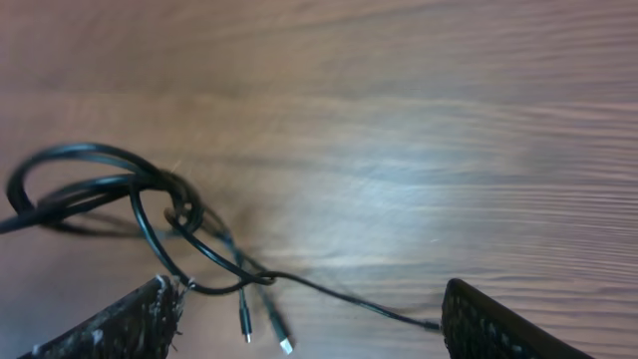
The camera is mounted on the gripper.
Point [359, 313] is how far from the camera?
Depth: 0.303 m.
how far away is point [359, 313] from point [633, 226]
Somewhere around 0.250 m.
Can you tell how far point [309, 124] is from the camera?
Its depth is about 0.352 m.
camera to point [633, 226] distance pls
Somewhere near 0.278 m.
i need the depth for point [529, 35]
About 0.329 m from the camera.
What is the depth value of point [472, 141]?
The depth is 0.317 m.
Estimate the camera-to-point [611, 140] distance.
Approximately 0.295 m.
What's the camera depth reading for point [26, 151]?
The camera is 0.418 m from point [26, 151].
